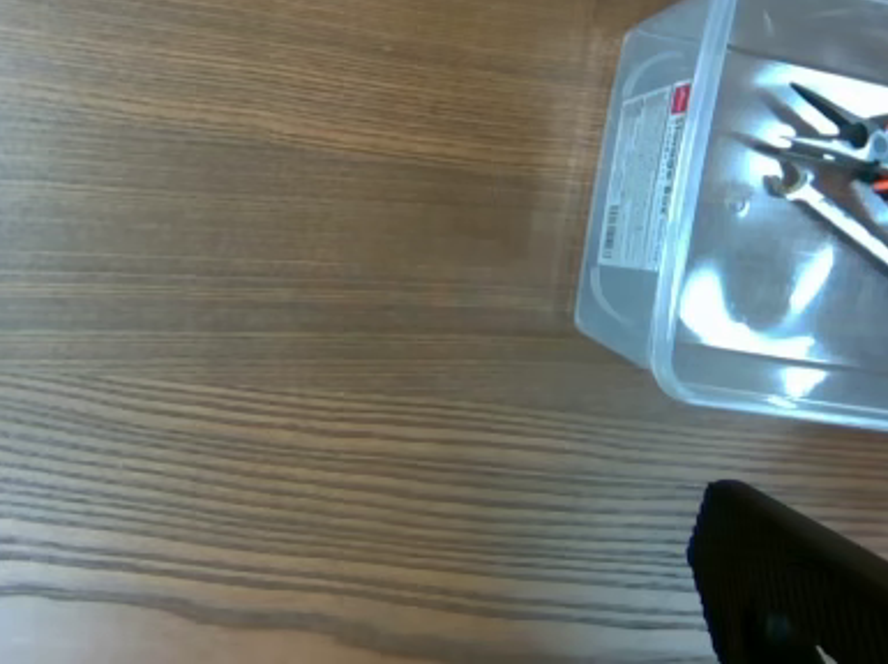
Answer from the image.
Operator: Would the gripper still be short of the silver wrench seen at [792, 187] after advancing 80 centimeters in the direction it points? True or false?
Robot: False.
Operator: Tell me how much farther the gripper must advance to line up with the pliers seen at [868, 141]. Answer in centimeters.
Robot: 33 centimeters.
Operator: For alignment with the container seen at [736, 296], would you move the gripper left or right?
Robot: Right.
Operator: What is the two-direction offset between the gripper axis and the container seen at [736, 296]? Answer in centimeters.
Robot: 21 centimeters right, 13 centimeters down.
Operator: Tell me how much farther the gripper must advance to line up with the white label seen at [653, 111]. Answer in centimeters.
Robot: 26 centimeters.
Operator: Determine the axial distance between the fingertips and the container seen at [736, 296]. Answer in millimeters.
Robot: 286 millimeters.
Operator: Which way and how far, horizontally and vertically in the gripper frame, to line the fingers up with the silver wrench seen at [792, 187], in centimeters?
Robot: 25 centimeters right, 8 centimeters down.
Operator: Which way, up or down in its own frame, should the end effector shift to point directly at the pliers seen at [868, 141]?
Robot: Down.
